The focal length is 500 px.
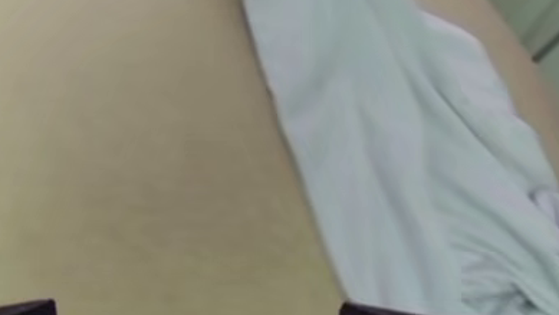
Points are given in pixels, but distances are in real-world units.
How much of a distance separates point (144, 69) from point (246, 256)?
0.152m

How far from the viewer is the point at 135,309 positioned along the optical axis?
9.94 inches

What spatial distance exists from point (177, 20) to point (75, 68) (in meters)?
0.105

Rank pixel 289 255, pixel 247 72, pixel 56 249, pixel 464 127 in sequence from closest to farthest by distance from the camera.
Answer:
pixel 56 249 < pixel 289 255 < pixel 247 72 < pixel 464 127

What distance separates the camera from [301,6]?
0.432m

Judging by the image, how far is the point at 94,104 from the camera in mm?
309

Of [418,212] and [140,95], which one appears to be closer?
[140,95]

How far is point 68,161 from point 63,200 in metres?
0.027

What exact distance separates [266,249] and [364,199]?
0.103 meters

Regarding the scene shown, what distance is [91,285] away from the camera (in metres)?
0.247

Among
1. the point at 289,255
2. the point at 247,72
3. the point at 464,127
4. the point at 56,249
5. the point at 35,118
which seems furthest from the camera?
the point at 464,127

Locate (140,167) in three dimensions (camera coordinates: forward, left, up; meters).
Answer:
(0.301, 0.086, -0.006)

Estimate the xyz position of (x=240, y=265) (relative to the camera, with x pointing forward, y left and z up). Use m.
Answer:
(0.301, 0.023, -0.066)

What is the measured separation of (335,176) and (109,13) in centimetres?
21.5

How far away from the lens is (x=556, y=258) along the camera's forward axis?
1.456ft

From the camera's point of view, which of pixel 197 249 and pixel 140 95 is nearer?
pixel 197 249

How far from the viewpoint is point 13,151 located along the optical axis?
263 mm

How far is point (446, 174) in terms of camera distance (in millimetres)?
449

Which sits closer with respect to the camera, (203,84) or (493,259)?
(203,84)

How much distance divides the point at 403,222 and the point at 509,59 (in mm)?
480

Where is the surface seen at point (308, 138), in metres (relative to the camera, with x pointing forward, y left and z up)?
(0.385, -0.022, 0.014)

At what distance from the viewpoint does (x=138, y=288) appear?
10.24 inches

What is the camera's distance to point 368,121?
433 millimetres
